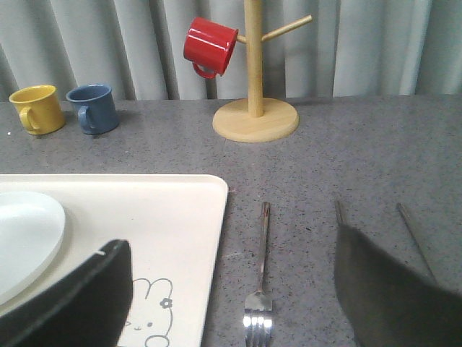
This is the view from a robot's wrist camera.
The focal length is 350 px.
In the comparison of the silver fork at (261,267) and the flat chopsticks at (411,231), the gripper's nearest is the silver fork.
Distance from the fingertips to the tray at (165,210): 33 centimeters.
